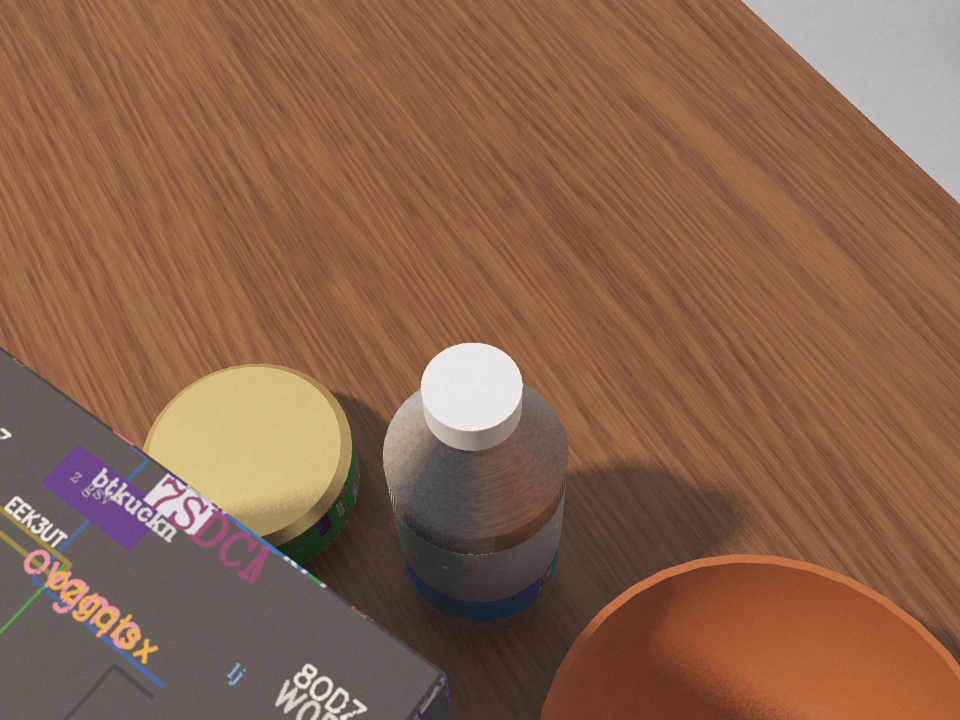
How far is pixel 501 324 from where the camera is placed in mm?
501

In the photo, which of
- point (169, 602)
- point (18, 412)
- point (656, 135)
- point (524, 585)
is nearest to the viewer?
point (169, 602)

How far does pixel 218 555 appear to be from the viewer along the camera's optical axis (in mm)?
216

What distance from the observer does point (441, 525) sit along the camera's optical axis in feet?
1.119

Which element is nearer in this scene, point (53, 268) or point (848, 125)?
point (53, 268)

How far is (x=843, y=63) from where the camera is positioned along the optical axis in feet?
5.854

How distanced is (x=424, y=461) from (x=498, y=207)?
22.9 cm

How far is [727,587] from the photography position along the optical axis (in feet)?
1.267

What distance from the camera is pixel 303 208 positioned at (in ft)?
1.769

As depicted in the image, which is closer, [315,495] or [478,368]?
[478,368]

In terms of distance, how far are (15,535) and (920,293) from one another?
41.9 centimetres

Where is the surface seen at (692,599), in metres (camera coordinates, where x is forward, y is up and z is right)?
(0.388, -0.086, 0.076)

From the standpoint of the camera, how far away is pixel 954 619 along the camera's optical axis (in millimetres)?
425

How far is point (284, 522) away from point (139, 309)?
154 millimetres

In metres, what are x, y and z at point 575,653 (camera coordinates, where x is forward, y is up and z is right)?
(0.359, -0.097, 0.032)

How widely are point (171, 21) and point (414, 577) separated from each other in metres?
0.372

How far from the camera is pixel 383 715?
199 mm
